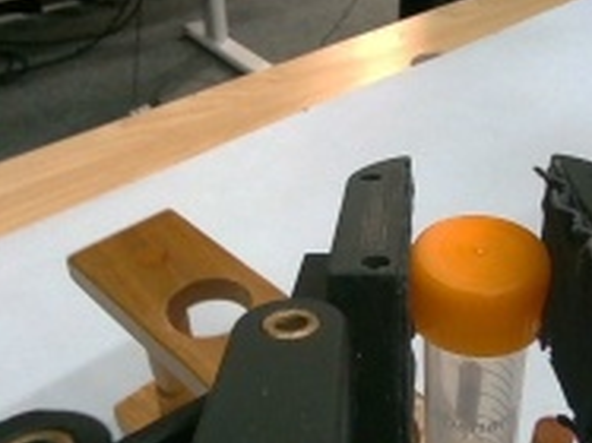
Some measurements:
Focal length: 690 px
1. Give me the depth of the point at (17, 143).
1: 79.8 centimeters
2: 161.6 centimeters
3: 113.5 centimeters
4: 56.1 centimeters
2
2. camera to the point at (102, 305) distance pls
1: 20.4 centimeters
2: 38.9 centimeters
1
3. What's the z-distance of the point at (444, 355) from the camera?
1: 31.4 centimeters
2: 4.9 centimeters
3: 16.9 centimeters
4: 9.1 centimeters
4
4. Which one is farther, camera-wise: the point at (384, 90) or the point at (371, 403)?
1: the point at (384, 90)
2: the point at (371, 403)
1
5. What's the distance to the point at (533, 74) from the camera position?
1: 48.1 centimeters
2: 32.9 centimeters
1
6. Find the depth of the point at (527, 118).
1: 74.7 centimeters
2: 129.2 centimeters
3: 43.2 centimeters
3
